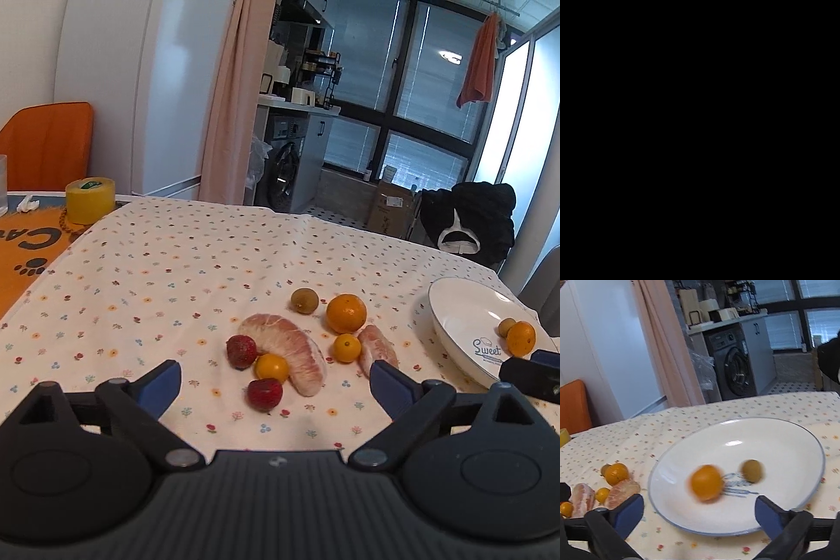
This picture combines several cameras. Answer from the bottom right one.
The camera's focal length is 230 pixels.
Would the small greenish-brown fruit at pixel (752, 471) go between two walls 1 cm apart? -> No
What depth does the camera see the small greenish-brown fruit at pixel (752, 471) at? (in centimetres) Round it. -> Roughly 26 cm
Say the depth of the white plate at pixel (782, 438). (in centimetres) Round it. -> Roughly 29 cm
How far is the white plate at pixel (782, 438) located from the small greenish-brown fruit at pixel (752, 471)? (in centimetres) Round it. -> Roughly 7 cm
